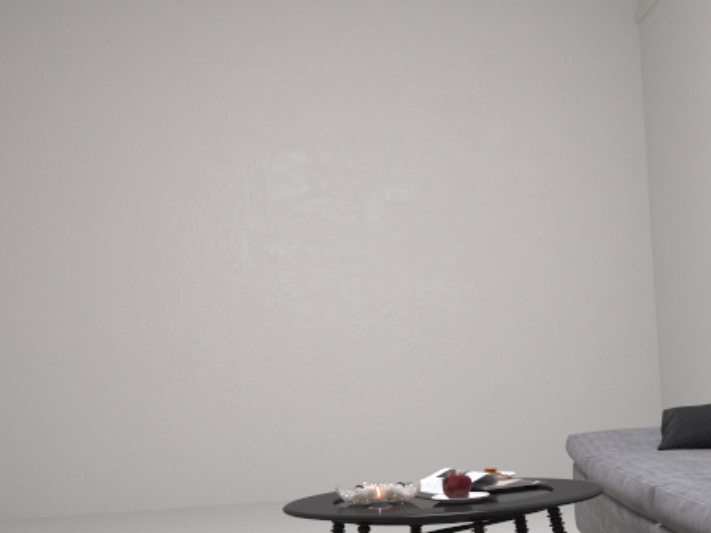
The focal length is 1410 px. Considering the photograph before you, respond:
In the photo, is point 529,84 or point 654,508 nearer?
point 654,508

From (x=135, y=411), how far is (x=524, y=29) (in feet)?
11.3

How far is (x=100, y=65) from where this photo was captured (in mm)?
8998

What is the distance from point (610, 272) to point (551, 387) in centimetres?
84

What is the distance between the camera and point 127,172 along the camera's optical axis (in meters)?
8.96

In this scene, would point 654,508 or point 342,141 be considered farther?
point 342,141

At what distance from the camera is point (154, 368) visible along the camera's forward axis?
8882 mm

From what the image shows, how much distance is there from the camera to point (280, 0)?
9038 mm

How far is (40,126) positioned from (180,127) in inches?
33.5

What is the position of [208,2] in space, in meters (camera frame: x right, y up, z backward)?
(-0.91, 1.65, -9.03)

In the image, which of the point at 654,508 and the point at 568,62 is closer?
the point at 654,508

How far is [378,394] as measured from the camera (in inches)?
350

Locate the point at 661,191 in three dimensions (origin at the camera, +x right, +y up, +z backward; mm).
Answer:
(1898, 470, -8657)

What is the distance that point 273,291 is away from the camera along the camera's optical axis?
8.92m

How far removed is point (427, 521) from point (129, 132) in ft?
18.4

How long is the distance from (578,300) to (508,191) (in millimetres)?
833

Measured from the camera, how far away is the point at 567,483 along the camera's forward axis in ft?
13.8

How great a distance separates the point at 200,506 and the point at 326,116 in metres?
2.57

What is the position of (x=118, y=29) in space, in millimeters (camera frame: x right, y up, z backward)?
(-1468, 1472, -9013)

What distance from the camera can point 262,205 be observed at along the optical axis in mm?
8957

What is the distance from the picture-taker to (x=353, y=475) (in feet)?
29.1
